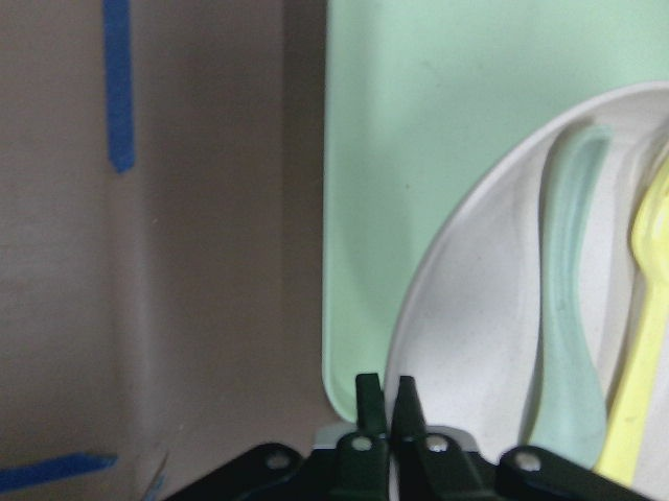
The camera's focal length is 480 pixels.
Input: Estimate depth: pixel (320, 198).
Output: Approximately 7.8 in.
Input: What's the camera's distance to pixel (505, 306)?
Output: Approximately 7.9 in.
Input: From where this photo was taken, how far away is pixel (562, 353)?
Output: Approximately 8.2 in.
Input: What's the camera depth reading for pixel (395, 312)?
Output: Approximately 8.0 in.
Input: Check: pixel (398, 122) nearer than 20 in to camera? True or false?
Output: True.
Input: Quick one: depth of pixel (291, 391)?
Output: Approximately 7.9 in.
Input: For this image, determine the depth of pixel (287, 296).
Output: Approximately 7.8 in.
